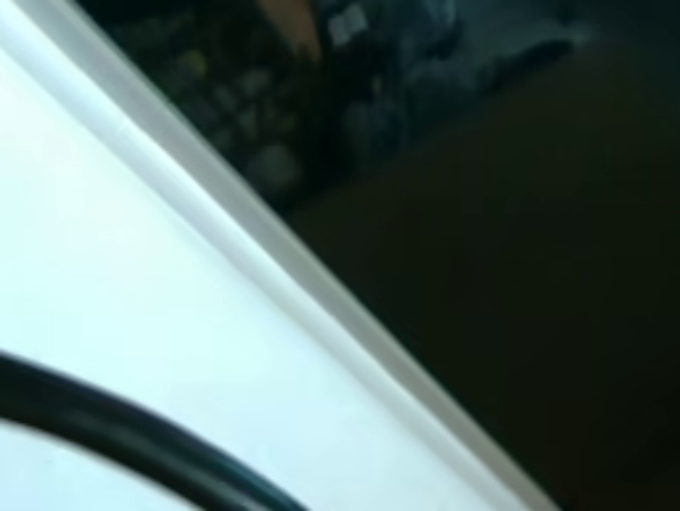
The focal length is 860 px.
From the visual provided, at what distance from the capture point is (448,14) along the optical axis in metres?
0.565

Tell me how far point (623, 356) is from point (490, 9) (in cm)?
41.5

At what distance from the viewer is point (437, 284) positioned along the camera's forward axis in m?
0.724

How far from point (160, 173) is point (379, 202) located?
19.0 centimetres

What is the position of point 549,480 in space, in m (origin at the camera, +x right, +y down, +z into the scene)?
(0.238, 0.255, 0.948)

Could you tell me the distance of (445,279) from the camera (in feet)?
2.365

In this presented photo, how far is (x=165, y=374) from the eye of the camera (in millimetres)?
647

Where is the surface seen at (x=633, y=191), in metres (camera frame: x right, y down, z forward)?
(0.242, -0.052, 0.688)

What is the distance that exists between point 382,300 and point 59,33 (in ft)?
1.140

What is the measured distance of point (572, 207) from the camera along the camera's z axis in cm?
69.0

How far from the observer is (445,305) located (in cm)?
74.0

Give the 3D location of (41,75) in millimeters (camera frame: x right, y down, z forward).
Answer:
(-155, -94, 471)

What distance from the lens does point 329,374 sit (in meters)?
0.678

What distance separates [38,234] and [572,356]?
19.87 inches

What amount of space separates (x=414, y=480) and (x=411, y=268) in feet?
0.734

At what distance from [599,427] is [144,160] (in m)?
0.607

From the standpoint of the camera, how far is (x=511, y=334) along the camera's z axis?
78.0cm

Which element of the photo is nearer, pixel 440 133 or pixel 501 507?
pixel 440 133

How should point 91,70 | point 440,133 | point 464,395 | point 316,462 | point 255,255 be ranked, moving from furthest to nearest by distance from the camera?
1. point 464,395
2. point 316,462
3. point 440,133
4. point 255,255
5. point 91,70

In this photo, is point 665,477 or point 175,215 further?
point 665,477

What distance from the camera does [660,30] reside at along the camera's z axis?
0.592 m

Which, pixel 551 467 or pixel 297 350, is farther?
pixel 551 467

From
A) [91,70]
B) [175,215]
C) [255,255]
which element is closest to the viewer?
[91,70]
